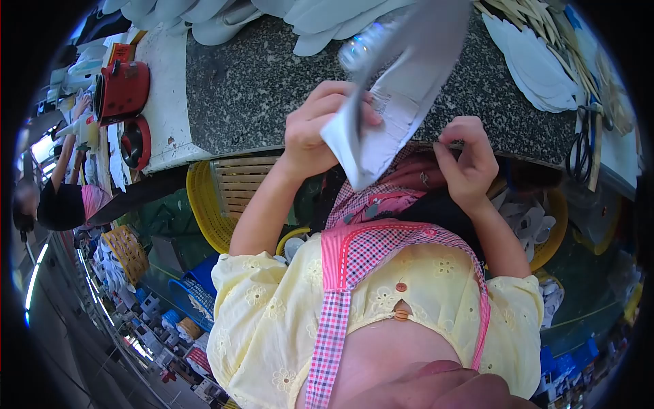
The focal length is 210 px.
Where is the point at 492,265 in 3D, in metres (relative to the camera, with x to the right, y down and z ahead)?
(0.253, 0.070, 0.249)

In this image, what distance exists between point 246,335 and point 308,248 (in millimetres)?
139

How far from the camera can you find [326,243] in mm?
251

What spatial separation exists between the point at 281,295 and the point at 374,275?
107 millimetres

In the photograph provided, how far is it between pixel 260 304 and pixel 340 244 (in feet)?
0.383

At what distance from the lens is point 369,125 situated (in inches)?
6.78

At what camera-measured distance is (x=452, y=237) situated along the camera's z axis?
199 mm

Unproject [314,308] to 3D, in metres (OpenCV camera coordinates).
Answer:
(-0.017, 0.091, 0.202)

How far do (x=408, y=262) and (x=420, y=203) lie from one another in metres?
0.180

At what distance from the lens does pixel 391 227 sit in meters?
0.273

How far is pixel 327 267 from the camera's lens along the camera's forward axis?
0.735ft

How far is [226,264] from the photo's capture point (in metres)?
0.251

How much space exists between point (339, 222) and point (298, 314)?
0.766 feet

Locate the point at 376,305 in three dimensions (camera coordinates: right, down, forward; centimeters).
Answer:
(4.8, 8.9, 20.3)

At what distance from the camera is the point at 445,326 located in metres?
0.165

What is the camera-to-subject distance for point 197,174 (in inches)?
38.84

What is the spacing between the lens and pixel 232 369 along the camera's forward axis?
0.151m
